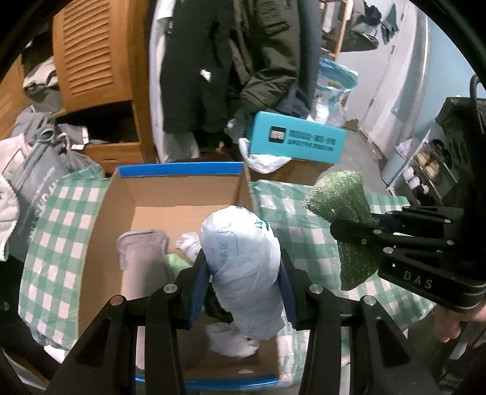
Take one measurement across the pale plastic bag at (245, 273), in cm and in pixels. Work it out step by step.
Real size: about 4.1 cm
Edges: (212, 283), (279, 263)
Apparent size = sqrt((279 - 212)^2 + (283 - 263)^2) = 70 px
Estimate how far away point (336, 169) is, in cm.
114.0
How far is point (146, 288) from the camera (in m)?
0.189
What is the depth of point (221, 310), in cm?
22.1
